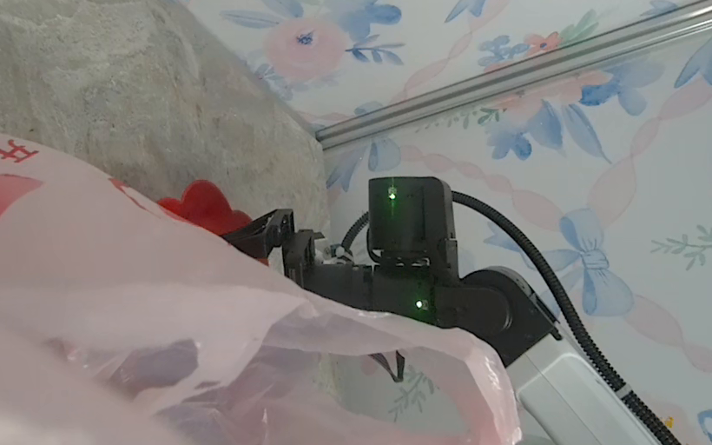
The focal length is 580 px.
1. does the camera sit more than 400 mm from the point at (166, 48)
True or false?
true
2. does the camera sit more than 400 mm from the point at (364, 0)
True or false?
true
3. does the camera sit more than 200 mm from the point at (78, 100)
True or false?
true
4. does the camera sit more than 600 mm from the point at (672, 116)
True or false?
true
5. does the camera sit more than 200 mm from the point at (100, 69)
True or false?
true
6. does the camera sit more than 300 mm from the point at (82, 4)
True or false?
true
